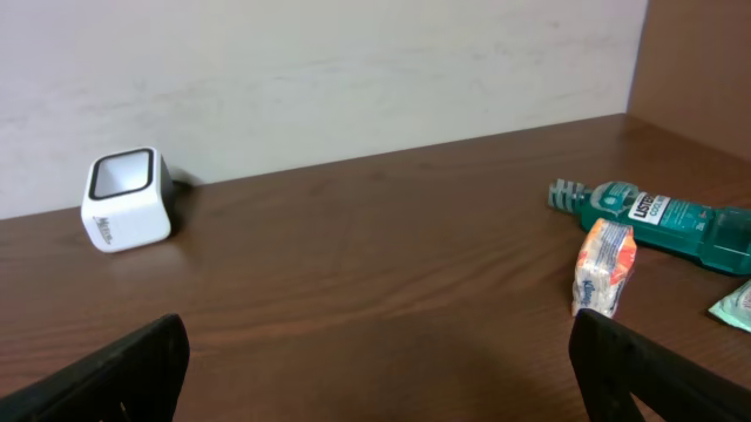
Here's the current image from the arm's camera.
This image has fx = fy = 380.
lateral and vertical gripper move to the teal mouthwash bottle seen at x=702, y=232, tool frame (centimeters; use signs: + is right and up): 28.3, -8.2
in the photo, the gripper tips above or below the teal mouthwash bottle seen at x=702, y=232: below
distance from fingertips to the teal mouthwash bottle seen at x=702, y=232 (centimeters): 36.7
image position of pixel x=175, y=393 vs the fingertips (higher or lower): lower
